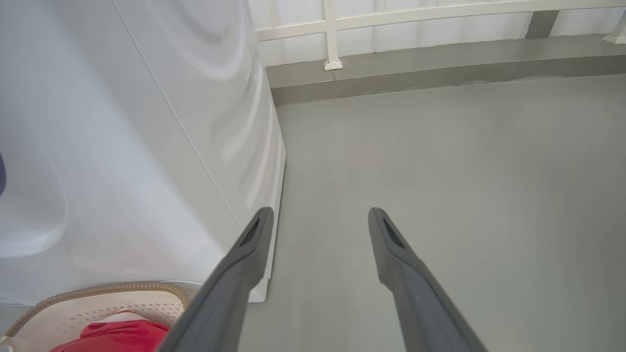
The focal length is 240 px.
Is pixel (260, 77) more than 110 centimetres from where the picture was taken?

No

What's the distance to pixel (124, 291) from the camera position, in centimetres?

34.3 centimetres

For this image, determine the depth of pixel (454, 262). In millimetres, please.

442 millimetres

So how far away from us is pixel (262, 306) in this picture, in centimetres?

43.5 centimetres

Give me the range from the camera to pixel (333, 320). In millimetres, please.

402 millimetres

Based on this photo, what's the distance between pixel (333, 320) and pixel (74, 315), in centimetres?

41.7 centimetres

